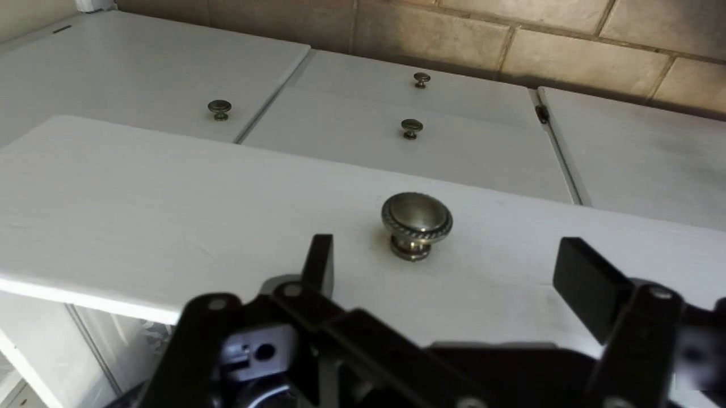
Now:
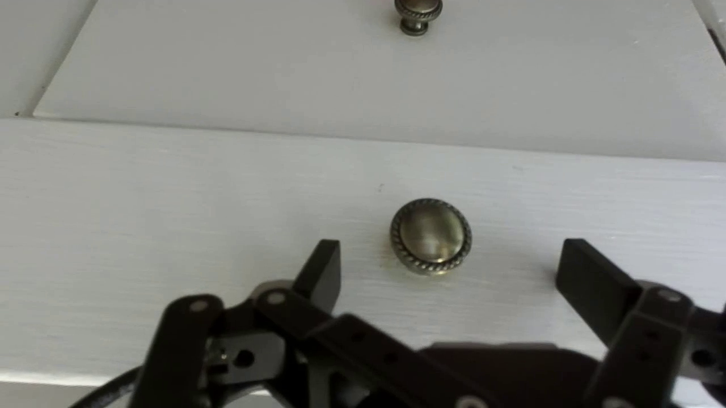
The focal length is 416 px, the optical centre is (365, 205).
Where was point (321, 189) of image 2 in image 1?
hidden
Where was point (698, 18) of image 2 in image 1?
hidden
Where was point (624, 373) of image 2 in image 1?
on the gripper
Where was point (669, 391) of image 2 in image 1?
on the gripper
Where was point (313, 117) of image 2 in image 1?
hidden
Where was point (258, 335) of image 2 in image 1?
on the gripper
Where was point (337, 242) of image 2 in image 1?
on the gripper
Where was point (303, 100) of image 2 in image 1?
hidden
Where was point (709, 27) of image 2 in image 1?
hidden
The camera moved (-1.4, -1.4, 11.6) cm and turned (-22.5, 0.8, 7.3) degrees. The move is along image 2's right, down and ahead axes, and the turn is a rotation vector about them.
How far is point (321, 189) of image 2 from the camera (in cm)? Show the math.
In image 1: hidden, so can't triangulate
Depth by eye ≈ 20.4 cm
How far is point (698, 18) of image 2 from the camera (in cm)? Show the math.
In image 1: hidden, so can't triangulate
Depth by eye ≈ 28.7 cm
